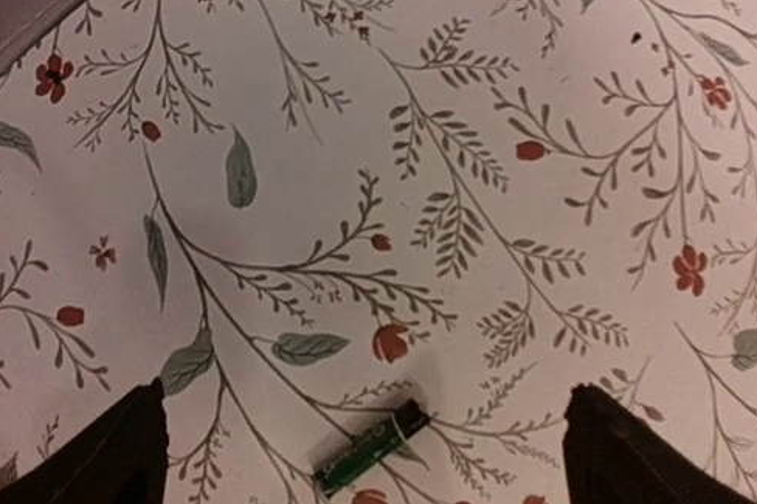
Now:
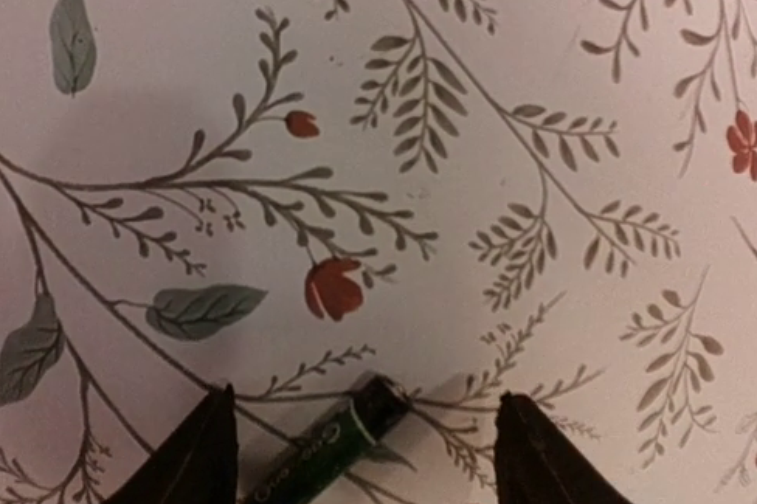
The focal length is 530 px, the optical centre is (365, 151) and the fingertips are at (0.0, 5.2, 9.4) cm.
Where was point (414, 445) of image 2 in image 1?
[429, 451]
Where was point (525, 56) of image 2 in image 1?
[524, 208]
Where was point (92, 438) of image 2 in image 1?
[219, 424]
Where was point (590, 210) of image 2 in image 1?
[560, 309]
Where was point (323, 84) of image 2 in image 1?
[396, 219]
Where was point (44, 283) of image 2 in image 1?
[206, 321]
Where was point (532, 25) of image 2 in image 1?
[532, 188]
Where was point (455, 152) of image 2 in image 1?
[473, 267]
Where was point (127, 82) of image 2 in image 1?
[275, 205]
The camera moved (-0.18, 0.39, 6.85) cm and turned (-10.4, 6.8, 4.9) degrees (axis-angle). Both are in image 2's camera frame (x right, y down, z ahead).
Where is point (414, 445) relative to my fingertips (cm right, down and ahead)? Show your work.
Match in image 1: (429, 451)
Lens distortion: too large to triangulate
Depth by eye ≈ 10.1 cm
Right of the camera ≈ 1.0 cm
Down from the camera ≈ 6.3 cm
From the fingertips = (right, down, depth) − fingertips = (1.0, 6.3, 10.1) − (0.0, 5.2, 9.4) = (1.0, 1.1, 0.7) cm
Between the fingers? maybe
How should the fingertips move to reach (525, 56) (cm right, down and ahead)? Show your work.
Match in image 1: (524, 208)
Lens distortion: small
With the camera's turn undone = (524, 208) rotated by (10.4, -6.8, -4.9) degrees = (457, 101)
Disparity in x = 457 − 525 = -68 px
Pixels from centre = 457 − 365 = 92 px
Depth = (focal length × move right − pixels from centre × move ahead) / disparity = (530 × (-0.18) − 92 × 6.85) / (-68) = (-95.4 − 630.2) / (-68) = -725.6 / (-68) = 10.7 cm
Right of the camera ≈ 3.4 cm
Down from the camera ≈ -2.0 cm
From the fingertips = (right, down, depth) − fingertips = (3.4, -2.0, 10.7) − (0.0, 5.2, 9.4) = (3.4, -7.2, 1.3) cm
Between the fingers? no
